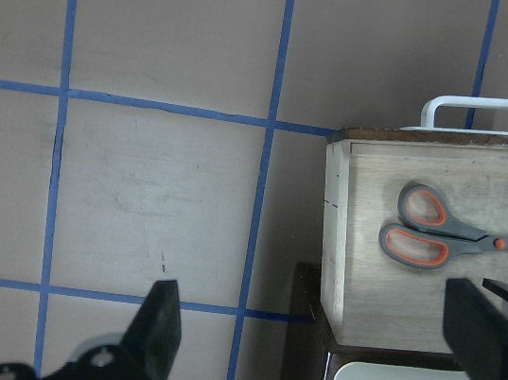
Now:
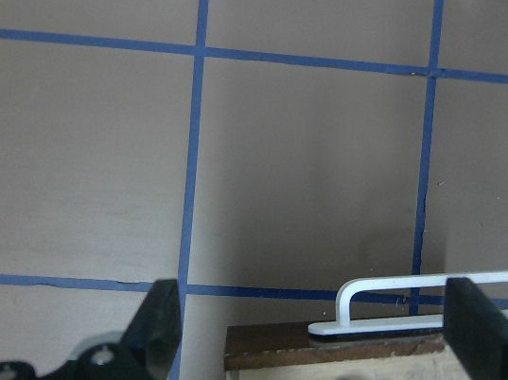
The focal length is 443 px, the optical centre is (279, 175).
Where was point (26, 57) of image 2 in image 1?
out of view
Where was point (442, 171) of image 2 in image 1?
[501, 44]
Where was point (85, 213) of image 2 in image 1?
[196, 50]
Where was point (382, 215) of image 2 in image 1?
[445, 78]
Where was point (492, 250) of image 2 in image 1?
out of view
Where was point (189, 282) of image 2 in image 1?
[278, 118]
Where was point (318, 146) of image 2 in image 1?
[398, 11]
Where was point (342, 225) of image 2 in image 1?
[411, 83]
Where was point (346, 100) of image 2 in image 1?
out of view
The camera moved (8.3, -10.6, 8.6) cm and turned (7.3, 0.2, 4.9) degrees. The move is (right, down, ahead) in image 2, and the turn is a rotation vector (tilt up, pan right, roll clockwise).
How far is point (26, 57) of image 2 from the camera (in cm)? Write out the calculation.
Match in image 1: out of view, so can't triangulate
Depth ≈ 42.6 cm
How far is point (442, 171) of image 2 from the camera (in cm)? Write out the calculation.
Match in image 1: (501, 44)
Lens distortion: small
Corrected for the turn = (501, 44) rotated by (-7.3, -0.2, -4.9) degrees = (483, 86)
Shift in y = 86 − 171 = -85 px
Pixels from centre = 86 − 175 = -89 px
Depth = (focal length × move down − pixels from centre × move ahead) / shift = (443 × (-10.6) − (-89) × 8.6) / (-85) = (-4695.8 − (-765.4)) / (-85) = -3930.4 / (-85) = 46.2 cm
